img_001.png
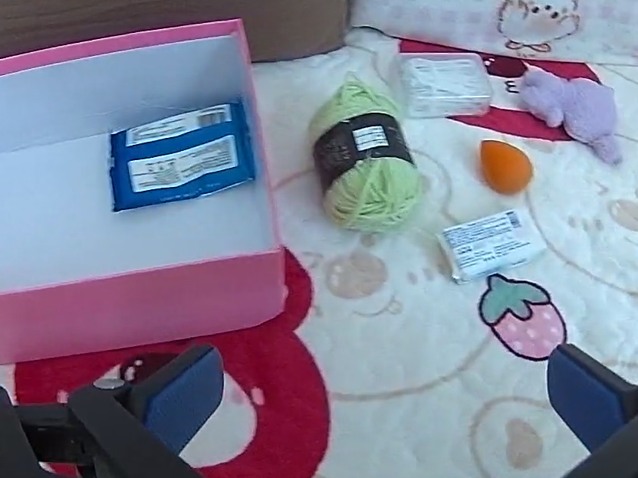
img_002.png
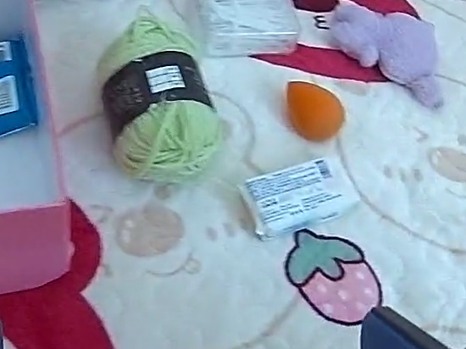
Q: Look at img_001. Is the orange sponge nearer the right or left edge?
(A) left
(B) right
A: (B)
